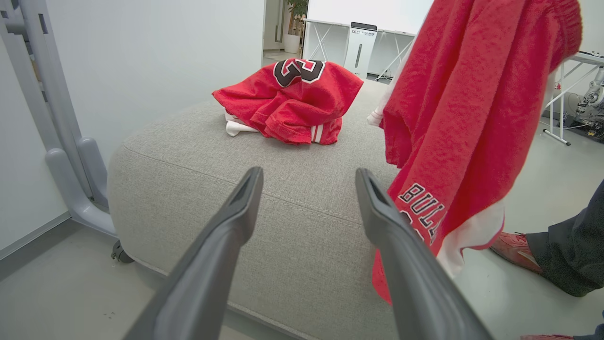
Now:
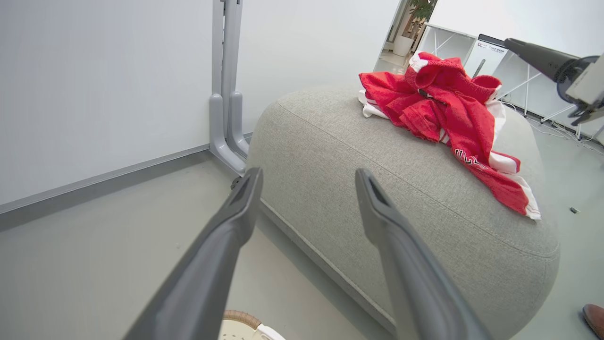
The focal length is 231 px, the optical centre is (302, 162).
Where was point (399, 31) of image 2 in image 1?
[284, 30]
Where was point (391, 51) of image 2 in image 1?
[283, 50]
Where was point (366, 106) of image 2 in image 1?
[229, 124]
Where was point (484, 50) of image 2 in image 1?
[359, 35]
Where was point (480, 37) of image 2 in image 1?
[352, 24]
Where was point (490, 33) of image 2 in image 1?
[360, 20]
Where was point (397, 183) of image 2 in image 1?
[274, 205]
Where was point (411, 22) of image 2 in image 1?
[293, 20]
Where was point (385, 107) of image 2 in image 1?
[250, 121]
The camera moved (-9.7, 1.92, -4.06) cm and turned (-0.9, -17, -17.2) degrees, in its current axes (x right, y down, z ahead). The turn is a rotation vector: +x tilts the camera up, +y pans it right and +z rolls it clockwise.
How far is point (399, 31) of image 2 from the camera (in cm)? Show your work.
Match in image 1: (284, 30)
Lens distortion: small
With the camera's turn undone = (284, 30) rotated by (0.9, 17, 17.2) degrees = (396, 30)
Shift in x = 396 - 399 = -3 px, too small to triangulate
Estimated depth ≈ 426.2 cm
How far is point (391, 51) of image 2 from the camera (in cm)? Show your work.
Match in image 1: (283, 50)
Lens distortion: small
With the camera's turn undone = (283, 50) rotated by (0.9, 17, 17.2) degrees = (388, 51)
Shift in x = 388 - 391 = -3 px, too small to triangulate
Estimated depth ≈ 447.3 cm
